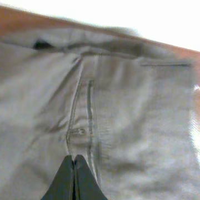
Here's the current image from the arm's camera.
For the fingers to line up with the clothes at pixel (26, 111), the hand should shift 6.4 centimetres left.
Measured along the approach axis, the fingertips are short of the clothes at pixel (26, 111) by 13.3 centimetres.
